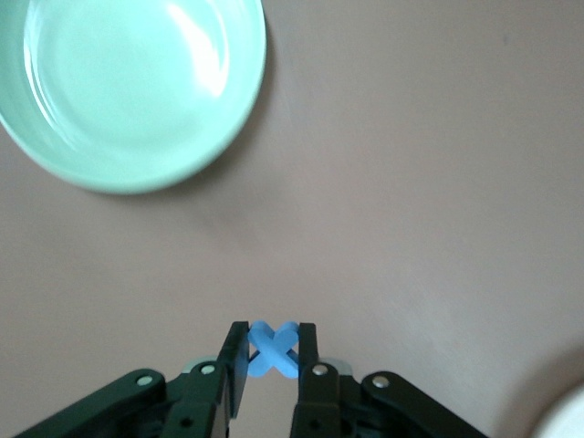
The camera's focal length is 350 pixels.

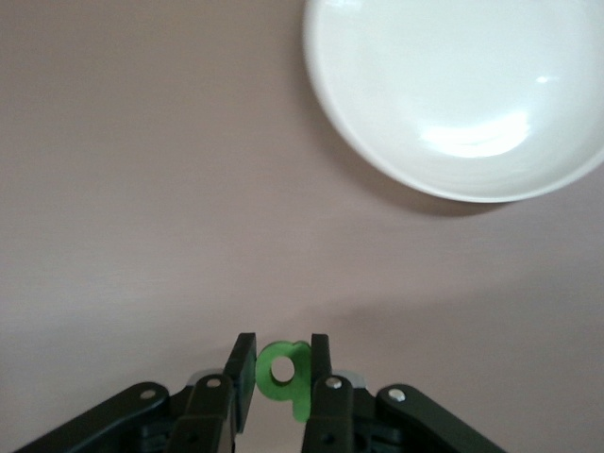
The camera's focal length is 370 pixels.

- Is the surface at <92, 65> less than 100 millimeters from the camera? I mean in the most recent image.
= No.
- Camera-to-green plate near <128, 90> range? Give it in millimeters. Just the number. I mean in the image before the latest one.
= 260
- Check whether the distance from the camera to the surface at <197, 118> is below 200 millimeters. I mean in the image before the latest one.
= No.
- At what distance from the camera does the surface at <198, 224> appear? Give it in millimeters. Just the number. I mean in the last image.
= 230
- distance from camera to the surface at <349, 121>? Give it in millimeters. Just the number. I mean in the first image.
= 261
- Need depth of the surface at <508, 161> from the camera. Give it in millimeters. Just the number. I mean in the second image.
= 223
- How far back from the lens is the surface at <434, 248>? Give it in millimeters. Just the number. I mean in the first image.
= 264
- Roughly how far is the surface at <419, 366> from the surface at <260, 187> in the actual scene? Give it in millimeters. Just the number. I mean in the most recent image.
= 148
